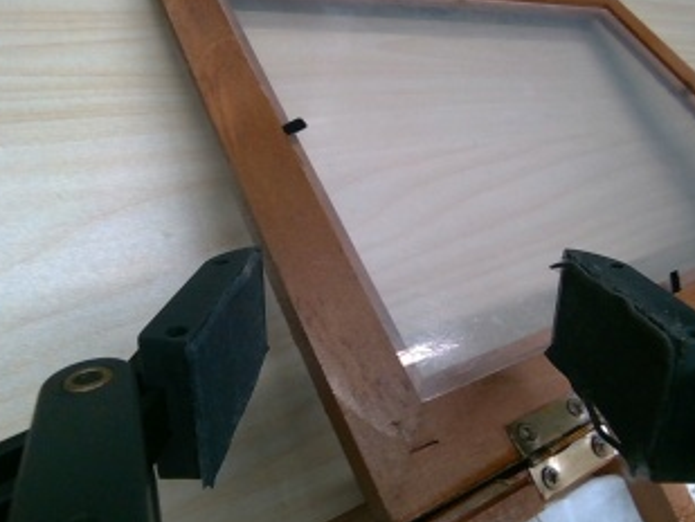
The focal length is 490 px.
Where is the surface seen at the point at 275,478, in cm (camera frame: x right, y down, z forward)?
(-1.8, 5.6, 12.6)

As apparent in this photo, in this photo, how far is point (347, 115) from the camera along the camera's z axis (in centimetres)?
18.5

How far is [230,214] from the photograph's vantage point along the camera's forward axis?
5.96 inches

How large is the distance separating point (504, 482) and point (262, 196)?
82mm

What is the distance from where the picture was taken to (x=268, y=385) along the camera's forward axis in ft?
0.441

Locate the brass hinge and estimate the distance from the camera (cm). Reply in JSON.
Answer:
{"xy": [552, 433], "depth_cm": 10.2}

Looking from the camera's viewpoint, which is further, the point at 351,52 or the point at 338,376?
the point at 351,52

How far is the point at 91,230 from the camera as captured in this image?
0.135 metres

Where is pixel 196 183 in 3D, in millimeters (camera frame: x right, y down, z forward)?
(-46, -24, 152)

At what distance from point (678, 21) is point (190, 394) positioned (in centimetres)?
42.7

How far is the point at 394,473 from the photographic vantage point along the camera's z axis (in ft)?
0.292

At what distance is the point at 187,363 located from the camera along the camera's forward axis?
0.067m

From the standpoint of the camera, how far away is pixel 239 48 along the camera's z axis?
0.147 m

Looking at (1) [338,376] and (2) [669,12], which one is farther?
(2) [669,12]

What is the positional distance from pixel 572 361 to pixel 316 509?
7.6 cm

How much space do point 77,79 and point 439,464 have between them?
14.9 cm

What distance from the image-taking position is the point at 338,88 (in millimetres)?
189

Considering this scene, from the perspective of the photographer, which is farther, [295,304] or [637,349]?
[295,304]
